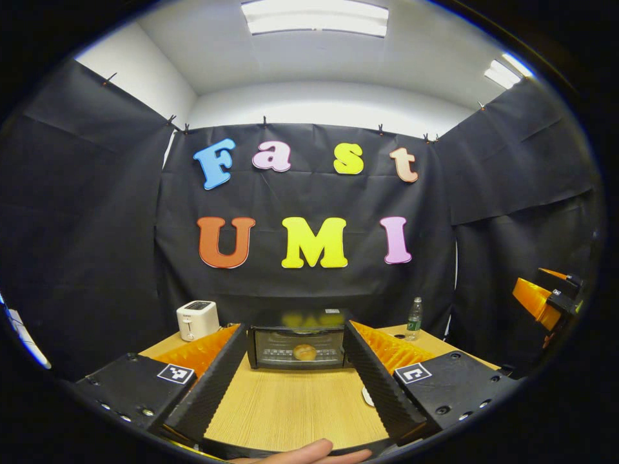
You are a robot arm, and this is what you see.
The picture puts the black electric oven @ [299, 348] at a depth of 19.1 inches.
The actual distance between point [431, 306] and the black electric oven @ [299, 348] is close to 33.3 inches.
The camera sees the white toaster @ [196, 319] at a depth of 22.8 inches.
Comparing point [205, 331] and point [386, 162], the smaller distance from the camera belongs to point [205, 331].
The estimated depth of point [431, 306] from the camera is 36.8 inches.
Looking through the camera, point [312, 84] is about 57.2 inches away.
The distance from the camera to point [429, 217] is 41.5 inches.
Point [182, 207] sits 37.4 inches from the camera.
